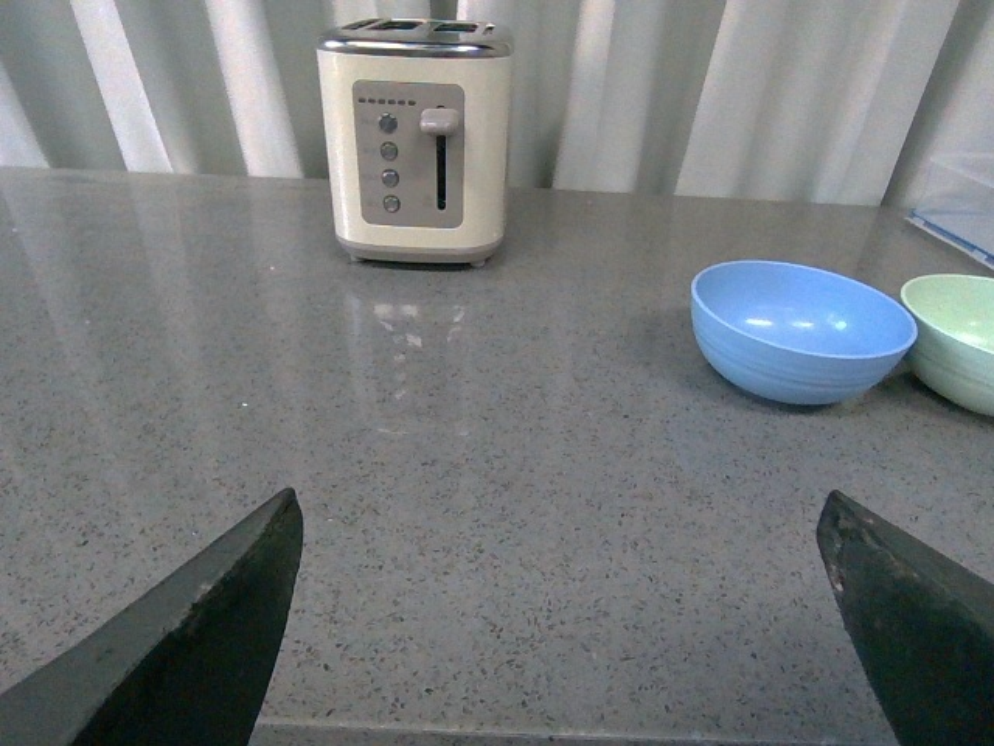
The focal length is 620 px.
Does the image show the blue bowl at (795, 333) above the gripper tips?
Yes.
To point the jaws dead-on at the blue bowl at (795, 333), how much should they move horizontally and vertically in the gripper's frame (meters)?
You'd move 0.204 m right and 0.120 m down.
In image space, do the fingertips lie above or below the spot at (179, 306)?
In the picture, the fingertips are below the spot at (179, 306).
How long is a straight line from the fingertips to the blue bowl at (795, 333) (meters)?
The blue bowl is 0.397 m away.
